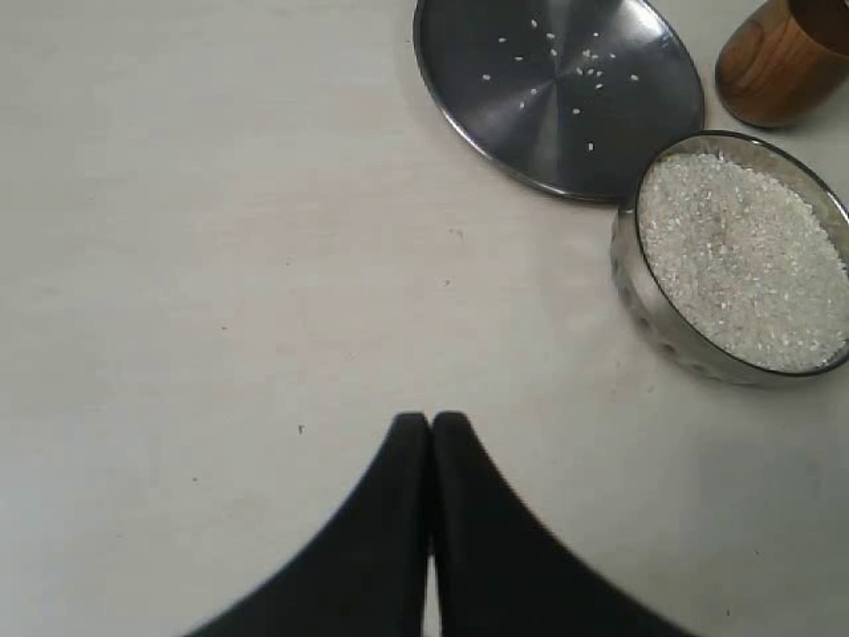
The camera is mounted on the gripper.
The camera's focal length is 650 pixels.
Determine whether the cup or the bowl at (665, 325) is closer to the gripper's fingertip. the bowl
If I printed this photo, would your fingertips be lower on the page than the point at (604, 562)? no
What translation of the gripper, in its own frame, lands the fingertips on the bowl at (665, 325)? 117 mm right; 57 mm down; 192 mm forward
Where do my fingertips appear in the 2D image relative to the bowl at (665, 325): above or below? below
